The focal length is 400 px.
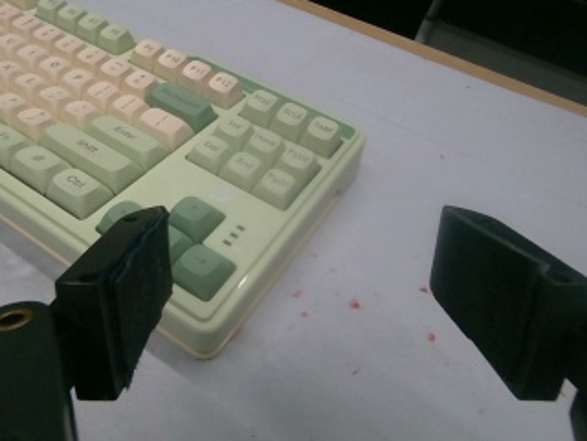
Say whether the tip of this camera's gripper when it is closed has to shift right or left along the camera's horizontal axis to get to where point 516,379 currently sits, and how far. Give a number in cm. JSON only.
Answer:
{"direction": "right", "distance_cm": 4.1}

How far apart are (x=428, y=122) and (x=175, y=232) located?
0.783ft

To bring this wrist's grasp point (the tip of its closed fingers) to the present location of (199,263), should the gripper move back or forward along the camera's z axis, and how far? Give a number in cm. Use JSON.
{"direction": "forward", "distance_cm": 3.5}

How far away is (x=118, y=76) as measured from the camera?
21.6 cm

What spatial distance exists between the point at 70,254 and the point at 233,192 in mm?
74

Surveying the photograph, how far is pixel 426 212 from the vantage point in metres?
0.242

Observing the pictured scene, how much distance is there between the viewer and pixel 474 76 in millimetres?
420

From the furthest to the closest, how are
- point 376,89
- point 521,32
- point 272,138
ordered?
1. point 521,32
2. point 376,89
3. point 272,138

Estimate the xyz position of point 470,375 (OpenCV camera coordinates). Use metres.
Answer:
(0.075, 0.066, 0.173)

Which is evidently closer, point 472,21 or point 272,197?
point 272,197

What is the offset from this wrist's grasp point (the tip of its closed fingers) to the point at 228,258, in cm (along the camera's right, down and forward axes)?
(-2.9, 0.7, 4.7)

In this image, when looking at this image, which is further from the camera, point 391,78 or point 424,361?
point 391,78

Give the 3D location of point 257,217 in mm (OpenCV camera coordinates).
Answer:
(-16, -1, 176)

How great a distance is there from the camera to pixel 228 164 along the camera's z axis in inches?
7.36

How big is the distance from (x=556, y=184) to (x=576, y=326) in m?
0.262

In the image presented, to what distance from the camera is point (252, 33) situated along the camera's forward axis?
0.372m

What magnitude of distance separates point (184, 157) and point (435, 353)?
147mm

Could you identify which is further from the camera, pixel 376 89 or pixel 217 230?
pixel 376 89

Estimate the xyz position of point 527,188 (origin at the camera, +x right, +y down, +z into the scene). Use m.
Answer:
(0.161, -0.022, 0.284)

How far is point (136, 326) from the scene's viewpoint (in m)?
0.078

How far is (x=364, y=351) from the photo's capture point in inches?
6.68

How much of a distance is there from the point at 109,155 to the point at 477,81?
35.3cm

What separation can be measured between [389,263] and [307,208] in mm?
55

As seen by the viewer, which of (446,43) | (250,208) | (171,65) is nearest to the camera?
(250,208)

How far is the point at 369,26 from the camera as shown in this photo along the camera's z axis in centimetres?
48.2

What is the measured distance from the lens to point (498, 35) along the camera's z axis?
1.438m

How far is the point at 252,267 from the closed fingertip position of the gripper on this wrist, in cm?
5.1
